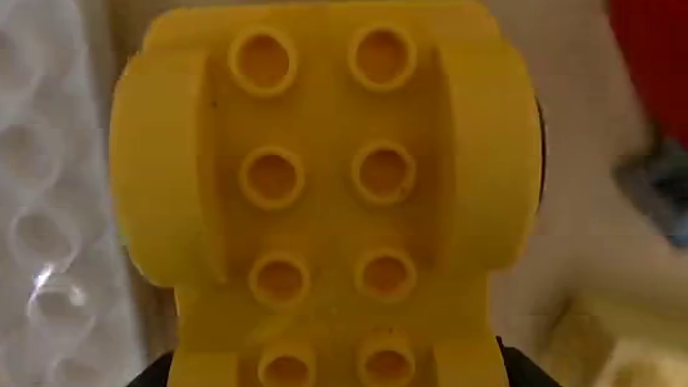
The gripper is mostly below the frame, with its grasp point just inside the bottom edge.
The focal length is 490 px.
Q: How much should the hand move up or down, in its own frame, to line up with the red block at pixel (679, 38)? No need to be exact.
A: For the arm to point straight at the red block at pixel (679, 38), its up/down shift in the gripper's own frame is 6 cm up.
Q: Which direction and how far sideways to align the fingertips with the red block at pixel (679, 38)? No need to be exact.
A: Roughly 5 cm right for the red block at pixel (679, 38).
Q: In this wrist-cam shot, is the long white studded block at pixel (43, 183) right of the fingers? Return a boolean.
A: False
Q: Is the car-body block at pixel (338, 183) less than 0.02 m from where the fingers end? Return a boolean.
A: False
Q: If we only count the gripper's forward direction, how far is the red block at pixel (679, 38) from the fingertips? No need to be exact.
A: 1 cm more.
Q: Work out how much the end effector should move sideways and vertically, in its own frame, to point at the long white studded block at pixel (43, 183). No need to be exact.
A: To line the gripper up with the long white studded block at pixel (43, 183) in its own frame, it should move 6 cm left and 3 cm up.
